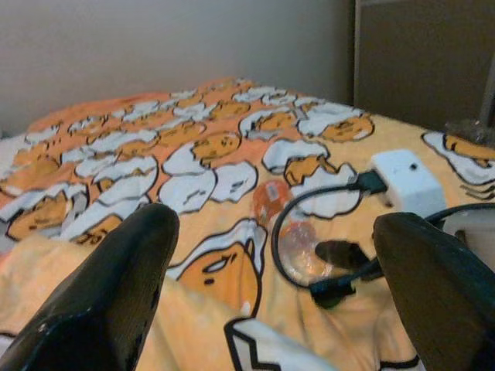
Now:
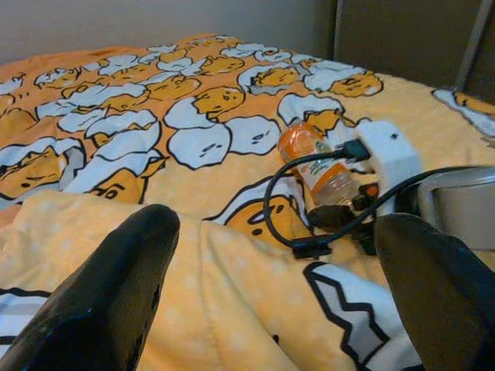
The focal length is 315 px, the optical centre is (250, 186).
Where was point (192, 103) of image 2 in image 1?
[192, 149]
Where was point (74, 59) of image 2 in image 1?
[106, 106]
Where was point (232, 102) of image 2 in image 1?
[227, 148]
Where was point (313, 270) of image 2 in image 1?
[233, 326]
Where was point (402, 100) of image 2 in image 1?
[389, 144]
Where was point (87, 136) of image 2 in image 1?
[94, 181]
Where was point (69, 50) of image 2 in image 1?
[102, 99]
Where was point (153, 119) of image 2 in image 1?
[154, 165]
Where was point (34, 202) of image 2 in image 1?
[21, 248]
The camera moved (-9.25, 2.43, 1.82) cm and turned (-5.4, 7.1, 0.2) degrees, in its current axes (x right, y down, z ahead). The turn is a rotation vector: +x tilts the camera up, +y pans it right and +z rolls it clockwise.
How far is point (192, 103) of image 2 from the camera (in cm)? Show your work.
In image 1: (192, 149)
Lens distortion: small
Corrected for the turn = (192, 149) rotated by (5.4, -7.1, -0.2) degrees = (149, 117)
Disparity in x = 149 - 192 = -43 px
Pixels from centre = 149 - 250 = -101 px
Depth = (focal length * move right - pixels from centre * move ahead) / disparity = (315 * (-9.25) - (-101) * 1.82) / (-43) = (-2913.75 - (-183.82)) / (-43) = -2729.93 / (-43) = 63.5 cm
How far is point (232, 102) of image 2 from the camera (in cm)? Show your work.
In image 1: (227, 148)
Lens distortion: small
Corrected for the turn = (227, 148) rotated by (5.4, -7.1, -0.2) degrees = (186, 117)
Disparity in x = 186 - 232 = -46 px
Pixels from centre = 186 - 250 = -64 px
Depth = (focal length * move right - pixels from centre * move ahead) / disparity = (315 * (-9.25) - (-64) * 1.82) / (-46) = (-2913.75 - (-116.48)) / (-46) = -2797.27 / (-46) = 60.8 cm
